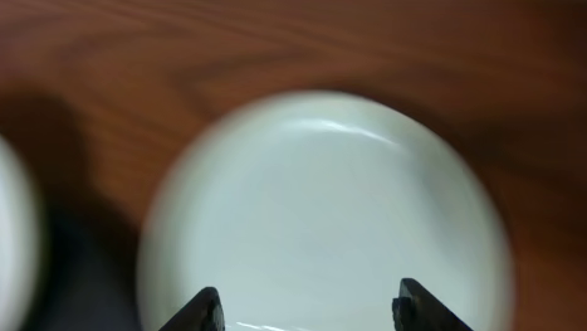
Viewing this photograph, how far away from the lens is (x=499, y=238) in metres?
0.212

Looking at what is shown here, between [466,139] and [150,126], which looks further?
[150,126]

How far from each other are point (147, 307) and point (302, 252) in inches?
3.95

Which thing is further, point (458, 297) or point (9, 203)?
point (9, 203)

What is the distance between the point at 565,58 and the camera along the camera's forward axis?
228mm

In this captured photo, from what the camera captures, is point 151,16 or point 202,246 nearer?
point 202,246

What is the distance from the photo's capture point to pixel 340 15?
0.882 feet

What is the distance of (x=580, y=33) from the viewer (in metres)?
0.230

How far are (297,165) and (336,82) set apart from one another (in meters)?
0.059

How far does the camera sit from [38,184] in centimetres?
29.0

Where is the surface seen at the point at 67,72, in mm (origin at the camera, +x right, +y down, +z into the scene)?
(-172, -71, 310)

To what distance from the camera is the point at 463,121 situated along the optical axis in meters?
0.233

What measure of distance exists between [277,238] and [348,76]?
4.32 inches

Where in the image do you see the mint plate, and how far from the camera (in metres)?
(327,208), 0.236 metres

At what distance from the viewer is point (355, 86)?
9.99 inches

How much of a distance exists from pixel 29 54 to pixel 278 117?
21.9 centimetres

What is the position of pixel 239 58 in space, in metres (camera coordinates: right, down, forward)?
(-0.037, -0.073, 0.278)

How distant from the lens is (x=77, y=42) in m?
0.315
